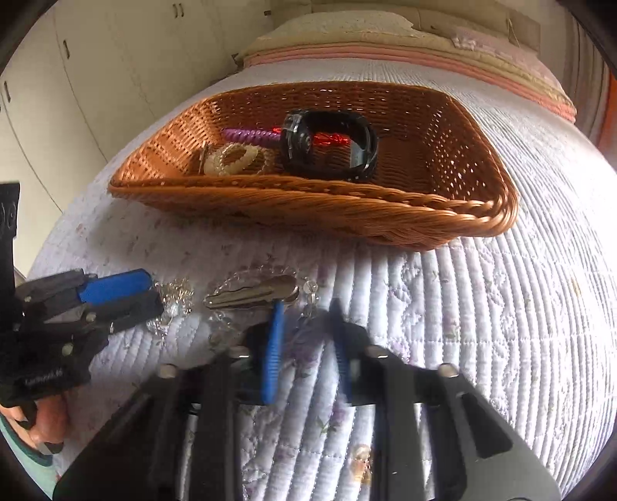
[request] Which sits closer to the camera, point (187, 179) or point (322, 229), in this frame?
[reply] Point (187, 179).
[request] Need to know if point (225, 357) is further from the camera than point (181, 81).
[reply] No.
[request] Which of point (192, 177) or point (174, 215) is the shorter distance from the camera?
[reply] Point (192, 177).
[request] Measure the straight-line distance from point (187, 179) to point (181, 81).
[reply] 1646mm.
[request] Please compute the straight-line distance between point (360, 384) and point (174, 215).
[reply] 198mm.
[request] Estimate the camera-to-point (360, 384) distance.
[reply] 75mm.
